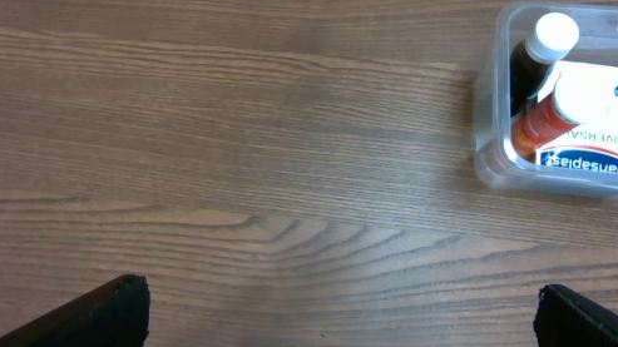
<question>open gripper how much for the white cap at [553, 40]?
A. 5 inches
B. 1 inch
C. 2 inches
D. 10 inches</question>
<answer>B. 1 inch</answer>
